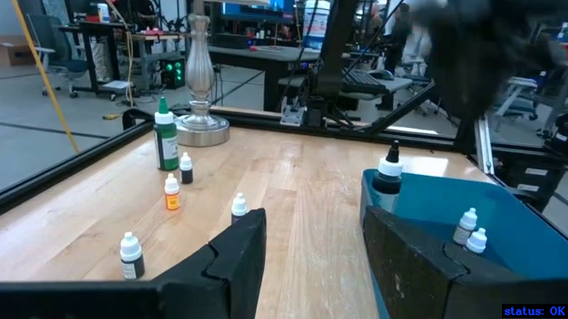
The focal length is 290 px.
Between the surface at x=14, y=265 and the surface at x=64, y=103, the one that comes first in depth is the surface at x=14, y=265.
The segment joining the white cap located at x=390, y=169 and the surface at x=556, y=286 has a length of 32.4 centimetres.
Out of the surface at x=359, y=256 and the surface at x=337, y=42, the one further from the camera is the surface at x=337, y=42.
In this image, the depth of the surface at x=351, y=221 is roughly 40.1 centimetres.
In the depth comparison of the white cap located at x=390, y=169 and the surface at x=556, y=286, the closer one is the surface at x=556, y=286.
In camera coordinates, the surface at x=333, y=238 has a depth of 36.5 centimetres.
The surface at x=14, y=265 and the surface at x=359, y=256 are 35.7 centimetres apart.
